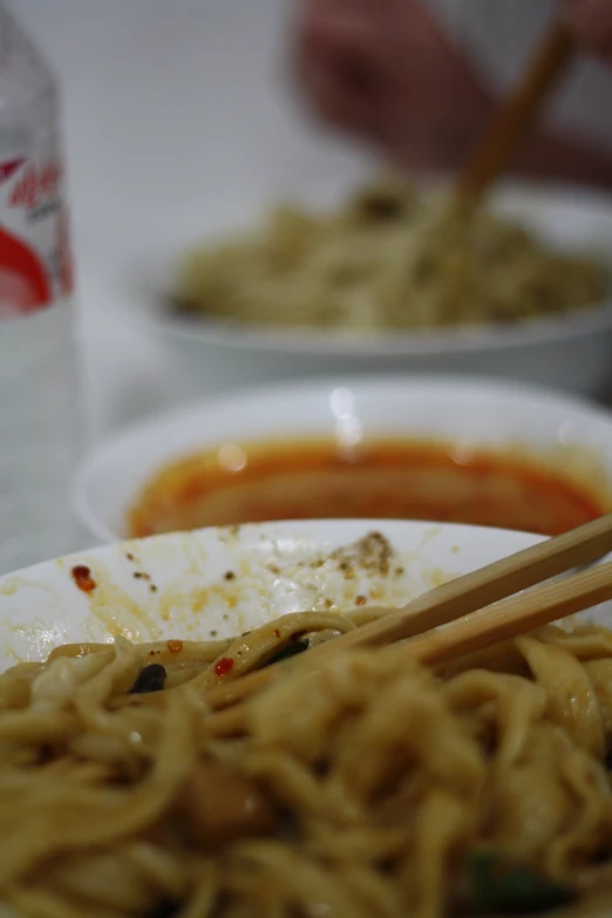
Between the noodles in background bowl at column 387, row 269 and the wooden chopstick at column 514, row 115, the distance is 7.1 centimetres.
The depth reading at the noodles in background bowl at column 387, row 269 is 54.4 centimetres.
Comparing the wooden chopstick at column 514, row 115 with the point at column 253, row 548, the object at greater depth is the wooden chopstick at column 514, row 115.
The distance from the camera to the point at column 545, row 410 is 44.2 centimetres.
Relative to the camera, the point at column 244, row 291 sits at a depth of 56.2 centimetres.
